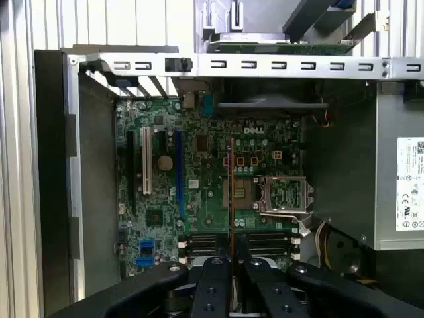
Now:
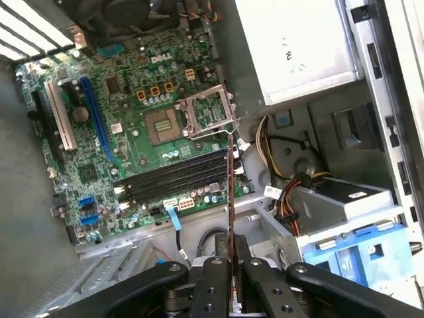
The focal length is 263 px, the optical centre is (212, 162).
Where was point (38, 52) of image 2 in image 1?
[143, 95]
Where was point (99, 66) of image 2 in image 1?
[194, 122]
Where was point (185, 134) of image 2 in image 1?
[255, 206]
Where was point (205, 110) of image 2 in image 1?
[279, 190]
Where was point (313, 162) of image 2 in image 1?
[360, 260]
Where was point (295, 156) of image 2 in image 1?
[344, 251]
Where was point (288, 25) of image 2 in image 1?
[414, 184]
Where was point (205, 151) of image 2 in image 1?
[268, 227]
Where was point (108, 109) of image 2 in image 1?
[191, 164]
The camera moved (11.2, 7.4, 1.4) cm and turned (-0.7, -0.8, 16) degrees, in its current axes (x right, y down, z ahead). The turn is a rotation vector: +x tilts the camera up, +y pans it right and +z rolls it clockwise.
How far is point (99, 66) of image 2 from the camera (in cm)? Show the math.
Match in image 1: (194, 122)
Lens distortion: small
Without the rotation = (194, 122) rotated by (0.7, 0.8, -16) degrees = (187, 125)
Shift in x = 187 - 99 = 88 px
Pixels from centre = 187 - 212 = -25 px
Depth = (focal length × move right - pixels from centre × move ahead) / shift = (263 × 11.2 - (-25) × 1.4) / 88 = (2945.6 - (-35)) / 88 = 2980.6 / 88 = 33.9 cm
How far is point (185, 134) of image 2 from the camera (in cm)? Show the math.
Match in image 1: (255, 206)
Lens distortion: small
Without the rotation = (255, 206) rotated by (0.7, 0.8, -16) degrees = (269, 189)
Shift in x = 269 - 185 = 84 px
Pixels from centre = 269 - 212 = 57 px
Depth = (focal length × move right - pixels from centre × move ahead) / shift = (263 × 11.2 - 57 × 1.4) / 84 = (2945.6 - 79.8) / 84 = 2865.8 / 84 = 34.1 cm
